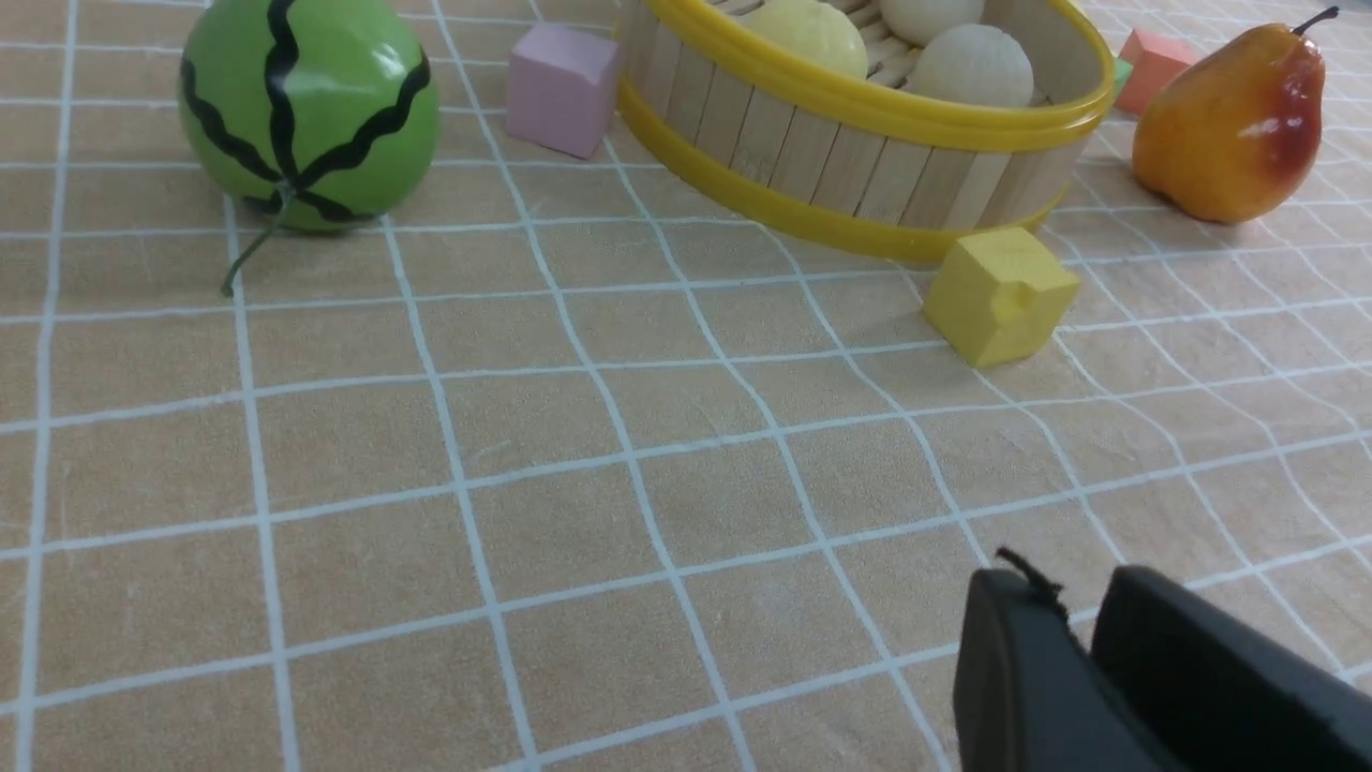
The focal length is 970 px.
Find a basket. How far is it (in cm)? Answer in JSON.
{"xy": [879, 169], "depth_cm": 35.5}
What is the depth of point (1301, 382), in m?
0.391
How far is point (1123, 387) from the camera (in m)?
0.358
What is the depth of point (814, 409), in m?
0.307
